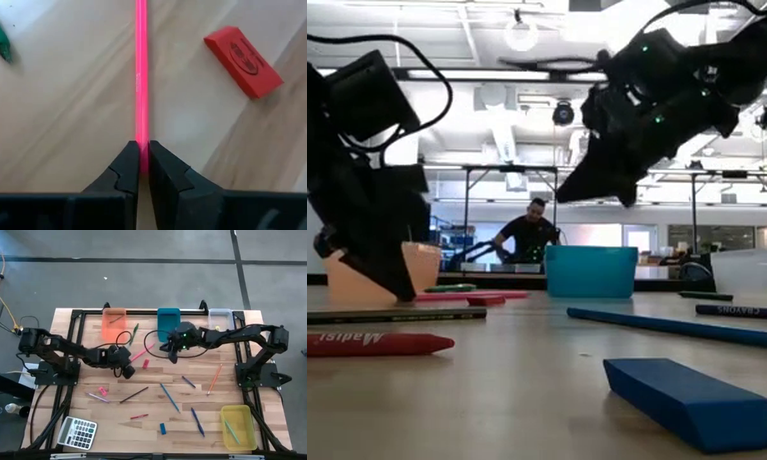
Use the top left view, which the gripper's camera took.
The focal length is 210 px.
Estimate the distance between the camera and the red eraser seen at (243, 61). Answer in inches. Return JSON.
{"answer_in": 4.8}
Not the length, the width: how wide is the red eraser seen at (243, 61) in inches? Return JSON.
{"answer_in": 0.8}
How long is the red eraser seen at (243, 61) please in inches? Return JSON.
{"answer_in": 1.9}
